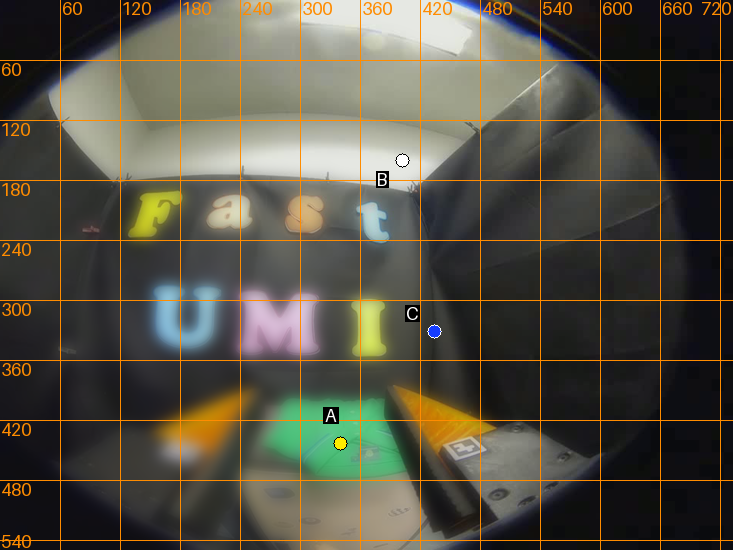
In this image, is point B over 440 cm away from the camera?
no

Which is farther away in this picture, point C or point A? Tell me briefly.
That would be point C.

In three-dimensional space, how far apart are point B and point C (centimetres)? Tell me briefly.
Just about 166.8 cm.

